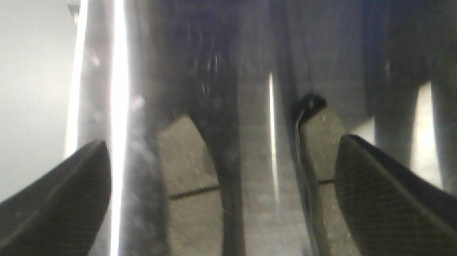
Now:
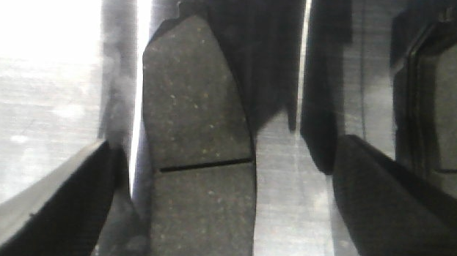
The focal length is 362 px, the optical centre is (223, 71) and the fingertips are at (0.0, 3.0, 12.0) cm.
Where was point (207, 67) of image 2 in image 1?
[192, 141]
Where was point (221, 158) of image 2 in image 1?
[203, 188]
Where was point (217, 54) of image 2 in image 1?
[197, 134]
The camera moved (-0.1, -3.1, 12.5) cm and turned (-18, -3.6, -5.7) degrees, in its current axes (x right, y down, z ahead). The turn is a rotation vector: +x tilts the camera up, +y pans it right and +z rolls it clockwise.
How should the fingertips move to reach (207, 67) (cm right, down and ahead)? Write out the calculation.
Same point in image 1: (192, 141)
Lens distortion: small
Without the rotation = (192, 141) rotated by (18, 3.6, 5.7) degrees = (214, 24)
Parallax in y = 24 - 67 = -43 px
Pixels from centre = 24 - 71 = -47 px
Depth = (focal length * move down - pixels from centre * move ahead) / parallax = (362 * (-3.1) - (-47) * 12.5) / (-43) = (-1122.2 - (-587.5)) / (-43) = -534.7 / (-43) = 12.4 cm
Right of the camera = (x - centre x) * depth / focal length = (207 - 223) * 12.4 / 362 = -0.5 cm
Down from the camera = (y - centre y) * depth / focal length = (67 - 71) * 12.4 / 362 = -0.1 cm
Offset = (right, down, depth) - fingertips = (-0.5, -0.1, 12.4) - (0.0, 3.0, 12.0) = (-0.5, -3.1, 0.4) cm
If I closed now, would that point be between the fingertips? no
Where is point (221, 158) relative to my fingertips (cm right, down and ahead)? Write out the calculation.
Same point in image 1: (203, 188)
Lens distortion: small
Without the rotation = (203, 188) rotated by (18, 3.6, 5.7) degrees = (221, 69)
Parallax in y = 69 - 158 = -89 px
Pixels from centre = 69 - 71 = -2 px
Depth = (focal length * move down - pixels from centre * move ahead) / parallax = (362 * (-3.1) - (-2) * 12.5) / (-89) = (-1122.2 - (-25)) / (-89) = -1097.2 / (-89) = 12.3 cm
Right of the camera = (x - centre x) * depth / focal length = (221 - 223) * 12.3 / 362 = -0.1 cm
Down from the camera = (y - centre y) * depth / focal length = (158 - 71) * 12.3 / 362 = 3.0 cm
Offset = (right, down, depth) - fingertips = (-0.1, 3.0, 12.3) - (0.0, 3.0, 12.0) = (-0.1, 0.0, 0.3) cm
If I closed now, would that point be between the fingertips? yes
